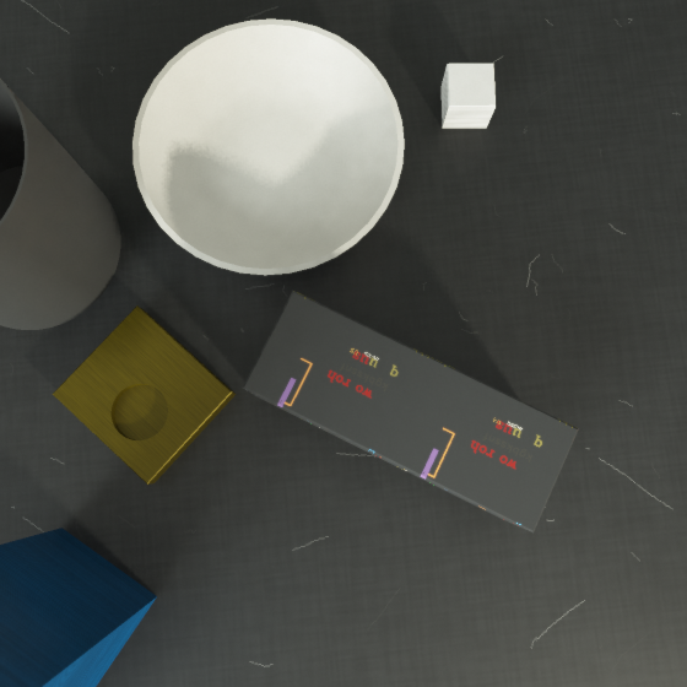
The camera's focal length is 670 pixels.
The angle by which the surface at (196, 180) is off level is 22 degrees.
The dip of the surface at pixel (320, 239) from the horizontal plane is 40 degrees.
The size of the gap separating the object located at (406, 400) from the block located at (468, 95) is 121 millimeters.
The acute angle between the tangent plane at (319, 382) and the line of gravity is 90 degrees.
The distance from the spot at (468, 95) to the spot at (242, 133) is 115 millimeters.
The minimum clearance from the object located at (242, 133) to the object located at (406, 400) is 15 millimeters.
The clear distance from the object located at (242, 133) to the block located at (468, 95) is 25 millimeters.
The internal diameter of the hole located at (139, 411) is 27 millimeters.
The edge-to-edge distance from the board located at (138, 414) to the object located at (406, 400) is 11 millimeters.
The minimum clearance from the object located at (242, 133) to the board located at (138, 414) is 37 millimeters.
